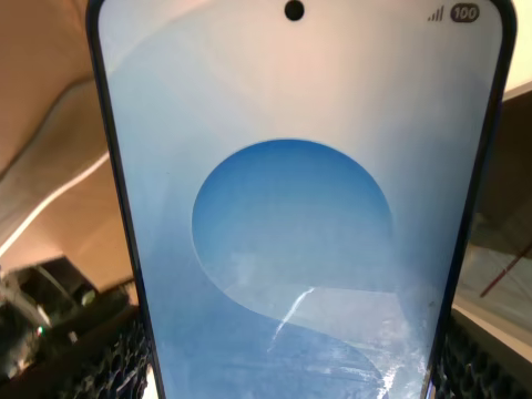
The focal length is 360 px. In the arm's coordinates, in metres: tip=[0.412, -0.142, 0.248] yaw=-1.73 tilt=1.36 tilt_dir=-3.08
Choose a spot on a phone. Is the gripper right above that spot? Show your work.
Phone: pixel (299, 111)
Where the gripper would land: (292, 327)
Offset right in the picture: about 0.039 m
Offset up in the picture: about 0.013 m
Picture right, in the arm's axes = (cos(yaw), sin(yaw)) = (cos(-1.73), sin(-1.73)) = (-0.159, -0.987)
Picture up, in the arm's axes = (-sin(yaw), cos(yaw)) = (0.987, -0.159)
Move = offset right * picture right + offset up * picture up = 0.039 * (-0.159, -0.987) + 0.013 * (0.987, -0.159) = (0.007, -0.041) m
New position = tip + move = (0.412, -0.142) + (0.007, -0.041) = (0.419, -0.183) m
Distance to move = sqrt(0.007^2 + (-0.041)^2) = 0.042 m
Lined up (within 0.02 m)? 0.042 >= 0.02, so no
